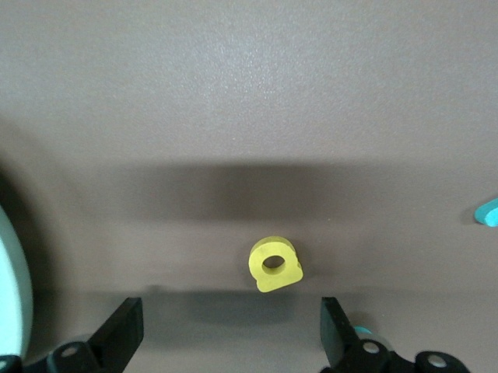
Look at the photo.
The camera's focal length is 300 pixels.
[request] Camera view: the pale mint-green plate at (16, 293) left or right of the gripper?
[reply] left
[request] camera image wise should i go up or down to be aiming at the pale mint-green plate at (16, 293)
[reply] up
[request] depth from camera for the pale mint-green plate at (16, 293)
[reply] 13.2 centimeters
